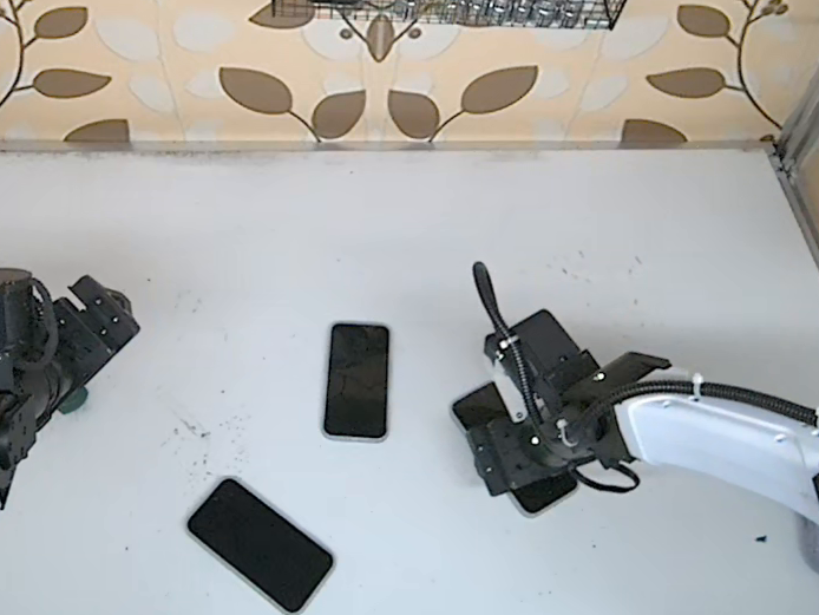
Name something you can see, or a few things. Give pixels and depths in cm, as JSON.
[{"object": "black phone upright", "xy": [356, 377], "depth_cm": 98.7}, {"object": "black phone tilted front", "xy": [268, 549], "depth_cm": 86.9}]
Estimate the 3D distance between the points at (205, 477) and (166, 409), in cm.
9.6
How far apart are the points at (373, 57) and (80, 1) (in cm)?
38.0
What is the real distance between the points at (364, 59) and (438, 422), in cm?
48.6
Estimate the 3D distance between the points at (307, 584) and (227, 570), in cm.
8.0
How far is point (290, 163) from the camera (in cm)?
122.2
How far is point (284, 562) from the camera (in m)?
0.86
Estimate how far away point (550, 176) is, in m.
1.21
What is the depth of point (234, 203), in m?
1.21
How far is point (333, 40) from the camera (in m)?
1.13
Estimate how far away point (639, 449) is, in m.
0.64
